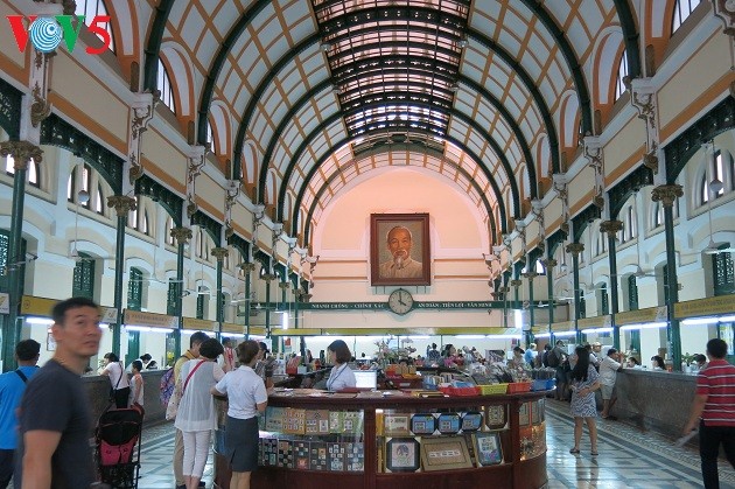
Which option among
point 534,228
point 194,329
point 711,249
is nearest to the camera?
point 711,249

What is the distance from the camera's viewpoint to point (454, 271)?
44.5 meters

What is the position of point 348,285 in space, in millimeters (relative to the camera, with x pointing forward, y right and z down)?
(44656, -1286, 2728)

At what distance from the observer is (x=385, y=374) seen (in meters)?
14.9

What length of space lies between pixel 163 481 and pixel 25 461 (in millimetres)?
6370

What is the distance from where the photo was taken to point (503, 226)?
116 feet

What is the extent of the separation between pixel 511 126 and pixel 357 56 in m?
7.52

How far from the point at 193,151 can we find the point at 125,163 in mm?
4322

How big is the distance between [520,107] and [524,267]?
9.65 meters

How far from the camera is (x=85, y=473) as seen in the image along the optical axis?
102 inches

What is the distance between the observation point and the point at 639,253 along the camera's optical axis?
21.2 m

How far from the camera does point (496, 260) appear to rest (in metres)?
41.4

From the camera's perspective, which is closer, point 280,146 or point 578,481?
point 578,481

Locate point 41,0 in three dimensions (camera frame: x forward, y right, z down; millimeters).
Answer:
(10266, -5009, -3745)

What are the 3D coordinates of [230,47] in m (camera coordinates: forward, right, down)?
(19.55, -4.01, -5.77)

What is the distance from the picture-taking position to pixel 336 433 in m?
6.69

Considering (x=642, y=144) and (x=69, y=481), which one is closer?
(x=69, y=481)

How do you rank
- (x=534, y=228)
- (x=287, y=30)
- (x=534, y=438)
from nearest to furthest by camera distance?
(x=534, y=438), (x=287, y=30), (x=534, y=228)

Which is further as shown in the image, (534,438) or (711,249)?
(711,249)

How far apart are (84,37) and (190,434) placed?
903 centimetres

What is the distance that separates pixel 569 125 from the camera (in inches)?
868

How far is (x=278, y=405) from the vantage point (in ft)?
22.6

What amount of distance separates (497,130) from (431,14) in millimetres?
8041
